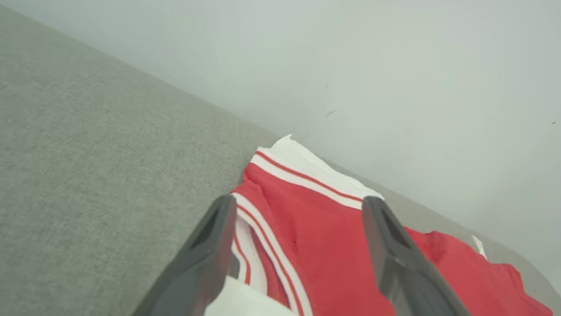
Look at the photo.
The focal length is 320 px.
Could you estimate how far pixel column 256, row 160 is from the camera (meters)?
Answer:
0.254m.
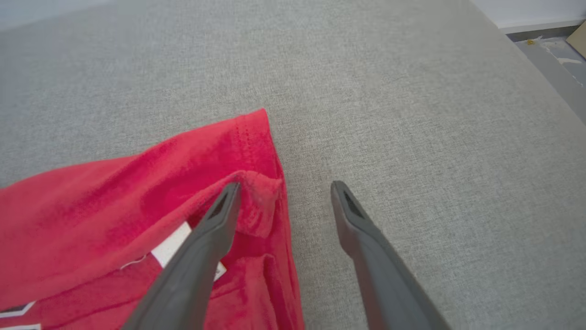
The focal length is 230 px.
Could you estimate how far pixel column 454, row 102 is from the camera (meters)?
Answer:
0.170m.
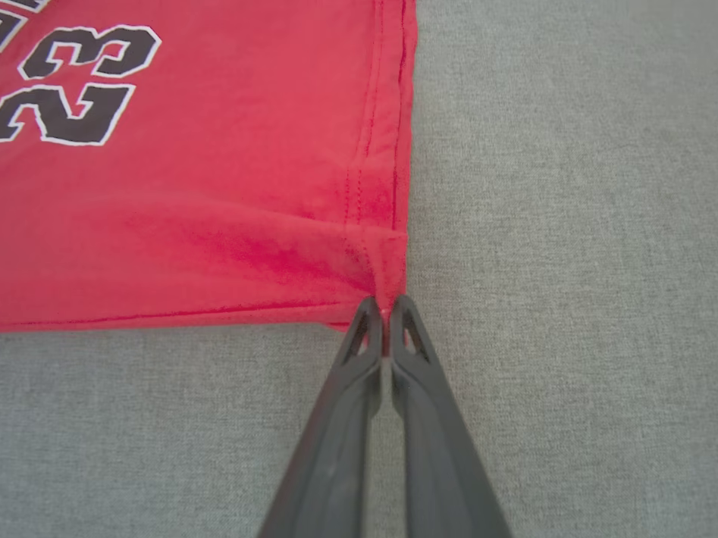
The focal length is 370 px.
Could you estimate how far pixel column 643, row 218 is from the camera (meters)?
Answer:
0.168m.
